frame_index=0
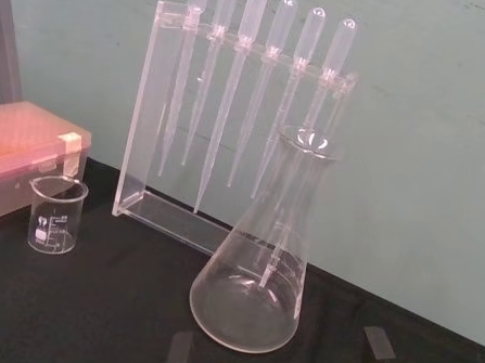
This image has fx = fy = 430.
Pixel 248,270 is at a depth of 31 centimeters.
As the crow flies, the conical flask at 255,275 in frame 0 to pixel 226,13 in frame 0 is 20 centimeters.
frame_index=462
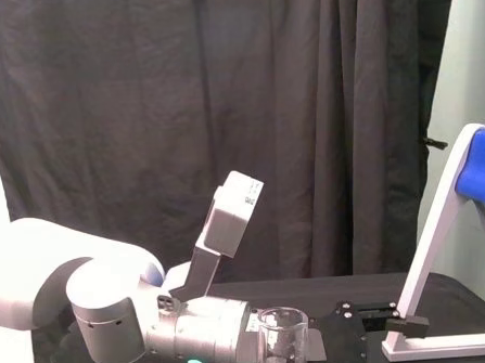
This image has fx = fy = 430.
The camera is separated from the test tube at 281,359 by 14 centimeters.
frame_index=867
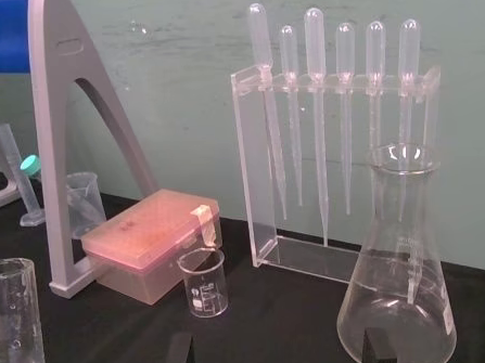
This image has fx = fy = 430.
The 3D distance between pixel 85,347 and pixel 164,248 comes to 10 centimeters.
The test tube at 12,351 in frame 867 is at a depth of 13 centimeters.
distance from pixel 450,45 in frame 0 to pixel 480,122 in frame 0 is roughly 11 centimeters
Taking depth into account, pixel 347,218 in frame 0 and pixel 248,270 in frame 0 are 39 centimeters apart.
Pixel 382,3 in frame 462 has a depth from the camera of 79 centimeters.
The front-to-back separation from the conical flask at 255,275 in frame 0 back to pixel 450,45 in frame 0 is 23 centimeters.
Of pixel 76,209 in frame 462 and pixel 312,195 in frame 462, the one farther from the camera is pixel 76,209 in frame 462.
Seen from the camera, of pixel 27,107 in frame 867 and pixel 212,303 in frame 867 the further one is pixel 27,107 in frame 867.
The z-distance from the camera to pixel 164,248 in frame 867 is 39 centimeters.
